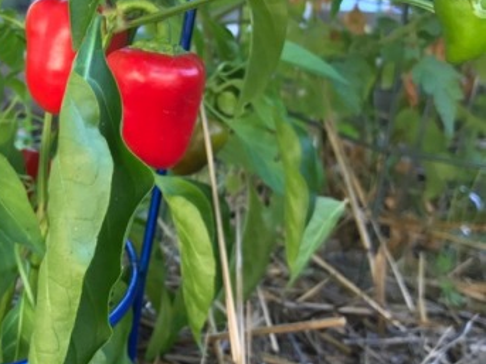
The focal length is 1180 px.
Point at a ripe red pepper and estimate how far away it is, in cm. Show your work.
Location: (157, 102)
Endpoints: (153, 51), (165, 169)
Apparent size = √((165 - 153)² + (169 - 51)²) = 119 px
Real size ≈ 5.7 cm
Distance from the camera = focal length · real size / apparent size = 1180 · 5.7 / 119 = 56.5 cm
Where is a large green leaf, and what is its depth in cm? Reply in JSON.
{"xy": [81, 241], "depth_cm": 42.4}
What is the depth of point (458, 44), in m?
0.499
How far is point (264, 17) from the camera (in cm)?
57.9
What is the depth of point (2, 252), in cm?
54.7
